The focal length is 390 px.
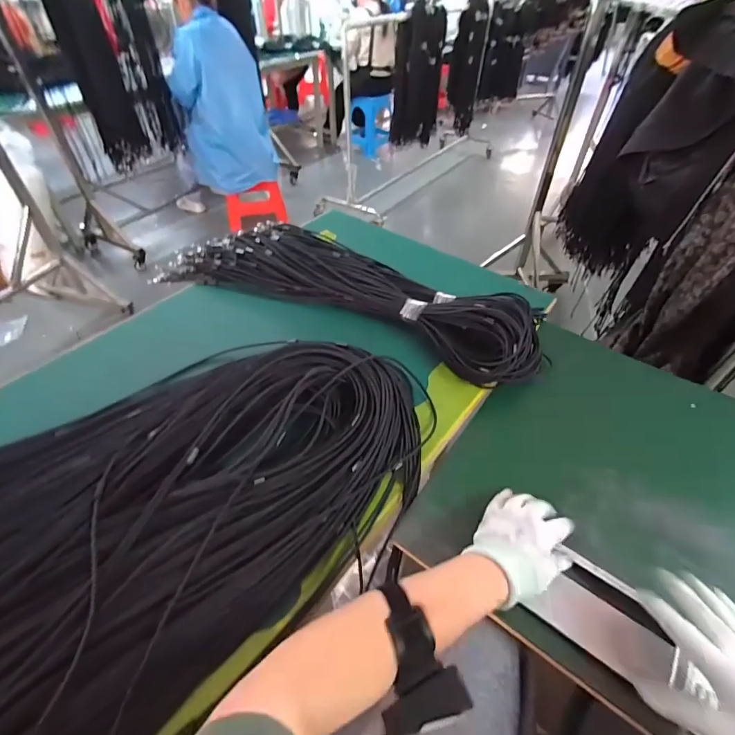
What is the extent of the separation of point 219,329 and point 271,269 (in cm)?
17.9

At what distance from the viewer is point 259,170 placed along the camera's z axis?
228.0cm

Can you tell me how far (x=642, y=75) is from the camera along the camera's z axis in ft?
4.333

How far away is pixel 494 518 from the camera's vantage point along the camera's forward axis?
1.462 ft

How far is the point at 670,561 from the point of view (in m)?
0.453

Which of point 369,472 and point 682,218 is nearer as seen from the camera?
point 369,472

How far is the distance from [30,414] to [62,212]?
1949 millimetres

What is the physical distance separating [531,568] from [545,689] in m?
0.349

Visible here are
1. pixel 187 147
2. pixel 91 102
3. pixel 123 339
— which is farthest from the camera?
pixel 187 147

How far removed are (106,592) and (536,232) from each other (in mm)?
1862

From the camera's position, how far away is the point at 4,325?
1.686 meters

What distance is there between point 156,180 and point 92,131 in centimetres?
41.3

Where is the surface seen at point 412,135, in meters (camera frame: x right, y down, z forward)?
(0.288, -1.476, 2.500)

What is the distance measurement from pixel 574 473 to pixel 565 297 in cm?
153.5

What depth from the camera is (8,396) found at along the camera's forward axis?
0.587m

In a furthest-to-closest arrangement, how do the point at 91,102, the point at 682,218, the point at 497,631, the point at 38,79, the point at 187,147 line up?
the point at 187,147 → the point at 91,102 → the point at 38,79 → the point at 682,218 → the point at 497,631

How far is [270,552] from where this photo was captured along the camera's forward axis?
0.425m

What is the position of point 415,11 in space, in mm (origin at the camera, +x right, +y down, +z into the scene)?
(249, -1847, 2040)

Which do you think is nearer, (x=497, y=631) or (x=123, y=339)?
(x=497, y=631)

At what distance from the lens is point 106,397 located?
2.330 feet

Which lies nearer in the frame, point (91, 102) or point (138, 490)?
point (138, 490)

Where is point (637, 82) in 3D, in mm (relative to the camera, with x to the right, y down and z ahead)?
(917, -968, 1334)

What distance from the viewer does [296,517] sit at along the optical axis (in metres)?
0.446
